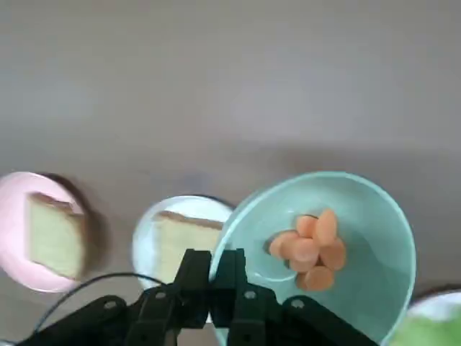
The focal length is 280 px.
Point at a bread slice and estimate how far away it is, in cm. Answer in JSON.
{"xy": [56, 228], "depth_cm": 40.8}
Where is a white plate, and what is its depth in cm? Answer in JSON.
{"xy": [200, 207], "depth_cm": 38.3}
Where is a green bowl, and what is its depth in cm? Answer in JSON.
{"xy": [370, 293], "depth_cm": 16.2}
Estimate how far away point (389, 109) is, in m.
0.313
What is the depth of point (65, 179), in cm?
44.4
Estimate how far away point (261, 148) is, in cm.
35.7
